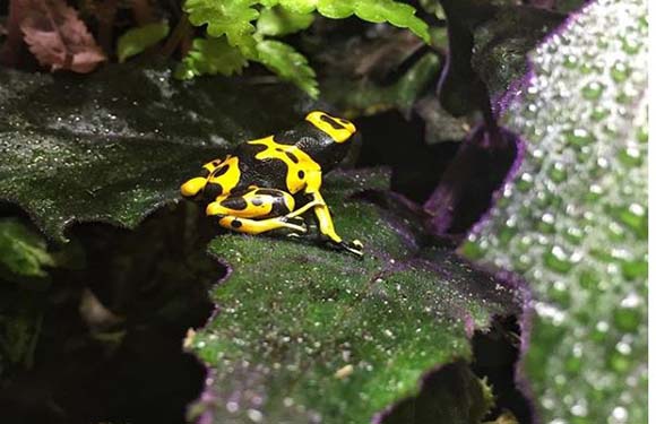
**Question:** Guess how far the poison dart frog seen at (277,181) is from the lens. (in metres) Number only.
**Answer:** 0.266

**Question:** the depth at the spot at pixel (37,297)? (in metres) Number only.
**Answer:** 0.297

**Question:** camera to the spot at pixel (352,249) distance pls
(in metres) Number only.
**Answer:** 0.255

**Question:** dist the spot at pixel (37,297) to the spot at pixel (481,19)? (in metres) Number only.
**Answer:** 0.109

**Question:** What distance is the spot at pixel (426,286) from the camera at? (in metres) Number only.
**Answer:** 0.249

